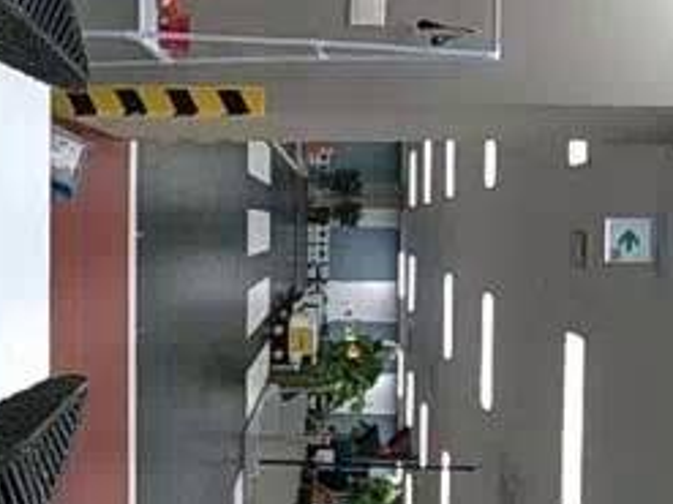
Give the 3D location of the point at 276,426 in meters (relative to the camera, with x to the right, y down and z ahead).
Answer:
(-0.851, 2.452, 8.380)

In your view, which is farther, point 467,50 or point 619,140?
point 619,140

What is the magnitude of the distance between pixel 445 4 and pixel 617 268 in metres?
2.139

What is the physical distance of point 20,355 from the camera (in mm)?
525

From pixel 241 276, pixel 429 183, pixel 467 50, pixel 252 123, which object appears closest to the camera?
pixel 467 50

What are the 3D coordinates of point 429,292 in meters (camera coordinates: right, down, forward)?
(1.501, 0.659, 9.721)

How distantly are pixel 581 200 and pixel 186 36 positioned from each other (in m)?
3.133

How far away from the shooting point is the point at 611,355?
3.567 meters

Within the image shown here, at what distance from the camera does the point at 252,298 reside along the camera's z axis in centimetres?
710.8

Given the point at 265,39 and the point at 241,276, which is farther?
the point at 241,276

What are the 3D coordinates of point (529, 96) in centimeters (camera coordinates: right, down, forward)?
(67.0, -54.1, 204.7)

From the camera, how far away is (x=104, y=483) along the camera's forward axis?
272.5 centimetres

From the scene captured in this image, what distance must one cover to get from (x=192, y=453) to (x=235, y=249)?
2317mm

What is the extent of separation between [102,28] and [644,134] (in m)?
2.278

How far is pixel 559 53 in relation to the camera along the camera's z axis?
2.043 m

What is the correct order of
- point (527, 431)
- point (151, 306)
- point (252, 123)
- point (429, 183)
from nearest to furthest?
point (252, 123)
point (151, 306)
point (527, 431)
point (429, 183)

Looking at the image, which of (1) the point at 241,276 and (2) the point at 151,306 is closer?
(2) the point at 151,306

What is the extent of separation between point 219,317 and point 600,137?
12.011 feet

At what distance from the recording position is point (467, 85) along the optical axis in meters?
2.051

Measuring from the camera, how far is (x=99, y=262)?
2.619 m

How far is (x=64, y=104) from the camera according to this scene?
6.890 ft

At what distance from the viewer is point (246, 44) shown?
193.9 cm

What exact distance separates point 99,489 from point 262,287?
5.478 m
